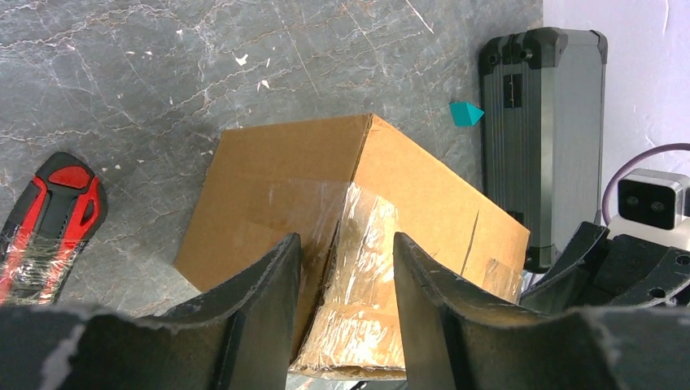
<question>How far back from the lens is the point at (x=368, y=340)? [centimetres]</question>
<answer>About 16.2 centimetres.</answer>
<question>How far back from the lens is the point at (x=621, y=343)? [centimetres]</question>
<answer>About 3.1 centimetres.</answer>
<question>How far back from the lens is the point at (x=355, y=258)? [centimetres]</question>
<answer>About 15.4 centimetres.</answer>
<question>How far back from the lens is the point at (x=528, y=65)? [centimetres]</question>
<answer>About 44.1 centimetres.</answer>
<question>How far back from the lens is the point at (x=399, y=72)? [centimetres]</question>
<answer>About 39.2 centimetres.</answer>
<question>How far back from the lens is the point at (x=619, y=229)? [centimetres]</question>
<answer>About 30.3 centimetres.</answer>
